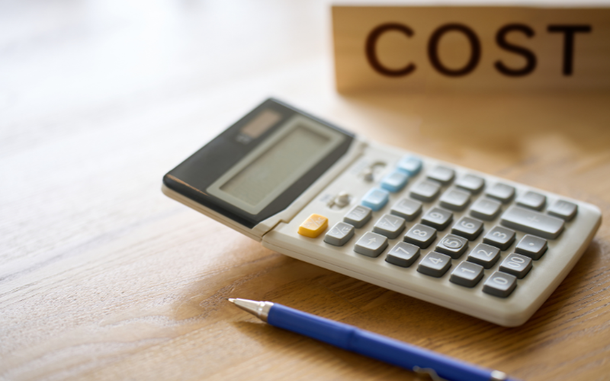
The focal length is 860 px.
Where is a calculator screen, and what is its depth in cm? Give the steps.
Pixel: (276, 164)
Opposite edges: (221, 199), (331, 129)
Apparent size = √((331 − 221)² + (199 − 129)²) = 130 px
Real size ≈ 5.4 cm
Distance = focal length × real size ÷ apparent size = 860 × 5.4 ÷ 130 = 35.7 cm
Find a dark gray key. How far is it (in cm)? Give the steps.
Pixel: (532, 222)
Opposite edges: (502, 215), (563, 230)
Apparent size = √((563 − 502)² + (230 − 215)²) = 63 px
Real size ≈ 2.4 cm
Distance = focal length × real size ÷ apparent size = 860 × 2.4 ÷ 63 = 32.8 cm
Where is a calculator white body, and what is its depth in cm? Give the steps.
Pixel: (410, 278)
Opposite edges: (163, 187), (569, 269)
Apparent size = √((569 − 163)² + (269 − 187)²) = 414 px
Real size ≈ 15.1 cm
Distance = focal length × real size ÷ apparent size = 860 × 15.1 ÷ 414 = 31.4 cm
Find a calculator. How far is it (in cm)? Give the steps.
Pixel: (388, 215)
Opposite edges: (187, 160), (574, 264)
Apparent size = √((574 − 187)² + (264 − 160)²) = 401 px
Real size ≈ 15.3 cm
Distance = focal length × real size ÷ apparent size = 860 × 15.3 ÷ 401 = 32.8 cm
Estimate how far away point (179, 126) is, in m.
0.437
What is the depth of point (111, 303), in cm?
31.8
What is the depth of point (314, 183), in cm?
35.0
